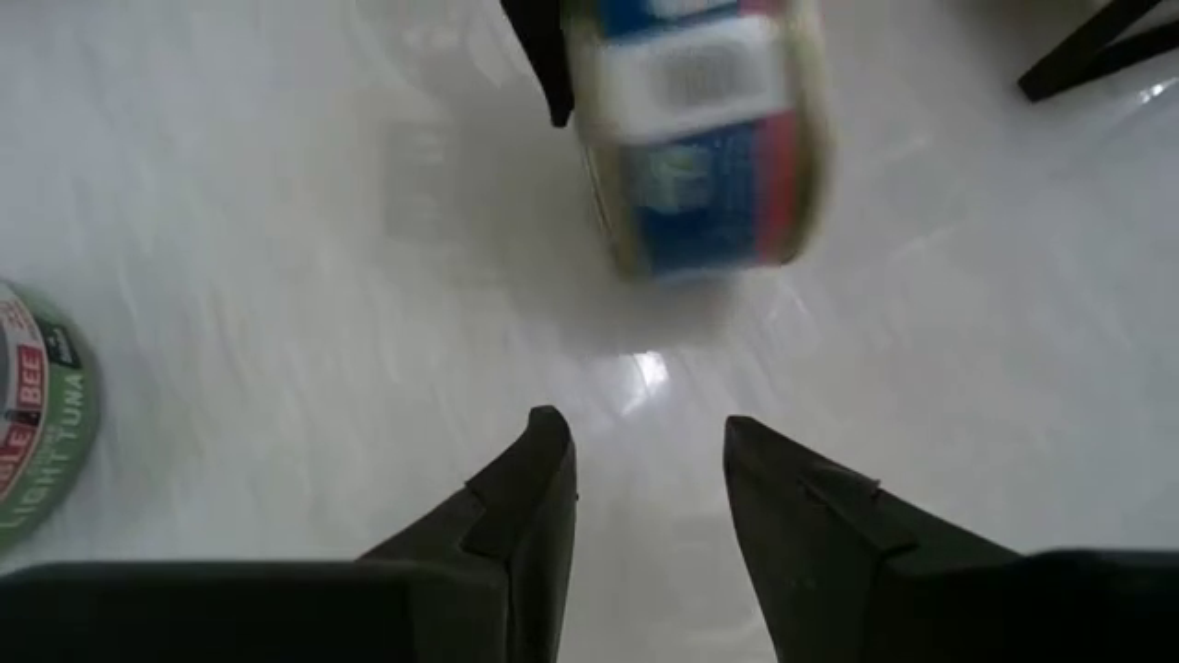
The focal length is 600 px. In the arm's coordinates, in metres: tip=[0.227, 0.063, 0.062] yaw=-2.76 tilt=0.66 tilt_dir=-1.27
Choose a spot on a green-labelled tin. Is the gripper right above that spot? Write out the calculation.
Green-labelled tin: at (46, 365)
Where the gripper would land: (623, 468)
Offset right in the picture: about -0.149 m
Offset up in the picture: about 0.022 m
Picture right, in the arm's axes = (cos(yaw), sin(yaw)) = (cos(-2.76), sin(-2.76)) = (-0.928, -0.372)
Picture up, in the arm's axes = (-sin(yaw), cos(yaw)) = (0.372, -0.928)
Move = offset right * picture right + offset up * picture up = -0.149 * (-0.928, -0.372) + 0.022 * (0.372, -0.928) = (0.146, 0.035) m
Target = tip + move = (0.227, 0.063) + (0.146, 0.035) = (0.373, 0.098) m
Length of the move = sqrt(0.146^2 + 0.035^2) = 0.150 m
Lined up (within 0.02 m)? 0.150 >= 0.02, so no
